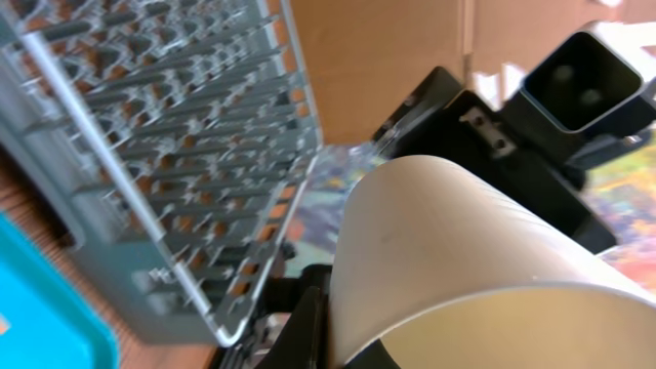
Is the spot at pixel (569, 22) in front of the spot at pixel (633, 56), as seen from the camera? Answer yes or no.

no

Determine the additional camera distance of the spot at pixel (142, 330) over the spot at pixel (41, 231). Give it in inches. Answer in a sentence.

Measured from the camera, the spot at pixel (142, 330) sits behind the spot at pixel (41, 231) by 2.8 in.

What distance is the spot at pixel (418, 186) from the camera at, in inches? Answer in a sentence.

As far as I can tell, the spot at pixel (418, 186) is 3.7 in from the camera.

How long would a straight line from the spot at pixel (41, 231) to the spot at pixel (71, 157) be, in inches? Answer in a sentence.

The distance of the spot at pixel (41, 231) from the spot at pixel (71, 157) is about 3.4 in.

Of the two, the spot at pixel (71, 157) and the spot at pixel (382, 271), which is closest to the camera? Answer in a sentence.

Weighing the spot at pixel (71, 157) against the spot at pixel (382, 271) for camera distance, the nearer is the spot at pixel (382, 271).

